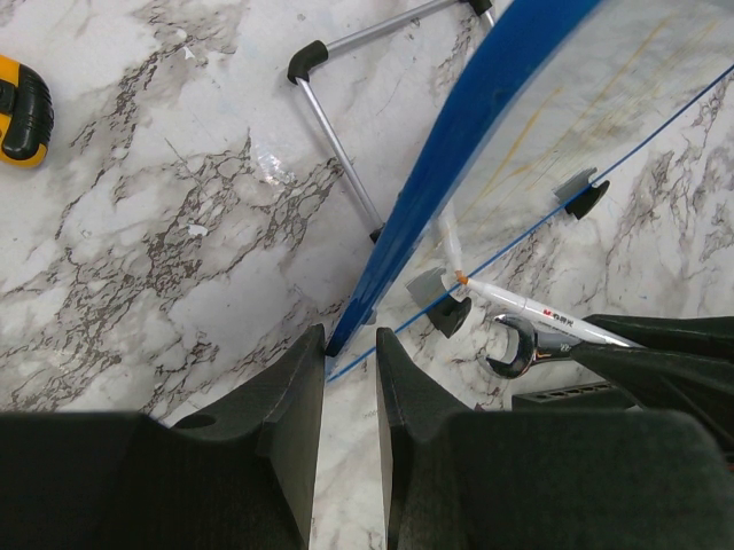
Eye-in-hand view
Operator: distance camera the spot at pixel x=80, y=285
[1] 0.19 m
[2] 0.12 m
[3] 0.08 m
[4] 0.05 m
Robot: [1]
Operator: Distance to the spot at pixel x=256, y=377 exceeds distance to the spot at pixel x=284, y=446 by how much?
Robot: 0.02 m.
Operator: The spot at pixel x=116, y=298 — depth?
[1] 0.20 m
[2] 0.02 m
[3] 0.09 m
[4] 0.04 m
Robot: [1]
